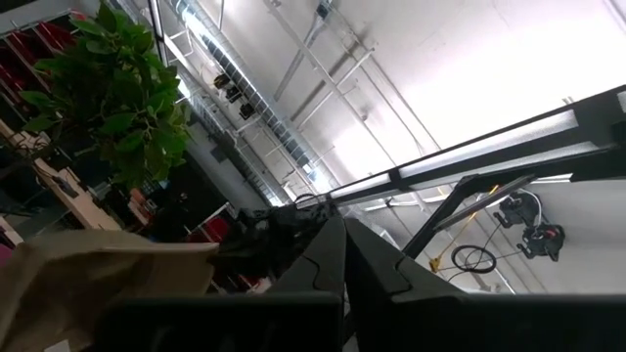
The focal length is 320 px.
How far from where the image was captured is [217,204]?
5.488m

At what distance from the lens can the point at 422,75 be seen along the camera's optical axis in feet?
9.100

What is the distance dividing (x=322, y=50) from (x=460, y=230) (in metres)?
2.504

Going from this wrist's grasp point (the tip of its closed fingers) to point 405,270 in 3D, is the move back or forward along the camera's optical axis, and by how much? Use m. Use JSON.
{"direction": "back", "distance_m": 0.041}

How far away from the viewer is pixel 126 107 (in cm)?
38.8

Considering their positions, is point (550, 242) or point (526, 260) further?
point (526, 260)

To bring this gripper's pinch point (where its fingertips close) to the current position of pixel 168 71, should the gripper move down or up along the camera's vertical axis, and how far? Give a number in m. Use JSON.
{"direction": "up", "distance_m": 0.162}

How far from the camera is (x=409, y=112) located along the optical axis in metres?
3.108

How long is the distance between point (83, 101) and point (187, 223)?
203.36 inches

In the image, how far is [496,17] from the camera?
210.2 cm

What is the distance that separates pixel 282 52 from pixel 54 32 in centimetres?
379.4

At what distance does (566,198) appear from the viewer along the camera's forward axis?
8.322ft

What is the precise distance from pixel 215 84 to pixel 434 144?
3968mm

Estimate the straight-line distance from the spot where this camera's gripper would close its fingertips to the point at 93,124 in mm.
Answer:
415

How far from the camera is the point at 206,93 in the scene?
573.6 centimetres

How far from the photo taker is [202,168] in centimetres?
555.0

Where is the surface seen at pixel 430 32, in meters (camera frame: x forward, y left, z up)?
(2.488, -0.911, 1.156)

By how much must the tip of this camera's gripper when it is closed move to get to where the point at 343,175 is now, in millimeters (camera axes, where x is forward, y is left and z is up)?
(4622, -410, 71)

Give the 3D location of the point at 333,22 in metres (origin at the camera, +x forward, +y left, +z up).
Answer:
(3.152, -0.174, 1.569)

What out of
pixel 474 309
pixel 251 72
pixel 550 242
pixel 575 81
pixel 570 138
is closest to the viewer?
pixel 474 309

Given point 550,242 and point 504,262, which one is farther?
point 504,262

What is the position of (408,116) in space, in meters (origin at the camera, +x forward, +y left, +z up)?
(3.158, -0.925, 0.620)

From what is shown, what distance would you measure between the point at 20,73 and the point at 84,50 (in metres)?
5.899

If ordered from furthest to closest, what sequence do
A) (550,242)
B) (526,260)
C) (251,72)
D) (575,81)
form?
(251,72) > (526,260) > (550,242) > (575,81)

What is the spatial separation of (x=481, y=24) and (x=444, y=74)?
0.479 meters

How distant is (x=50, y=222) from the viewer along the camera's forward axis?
2307mm

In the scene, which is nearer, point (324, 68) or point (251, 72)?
point (324, 68)
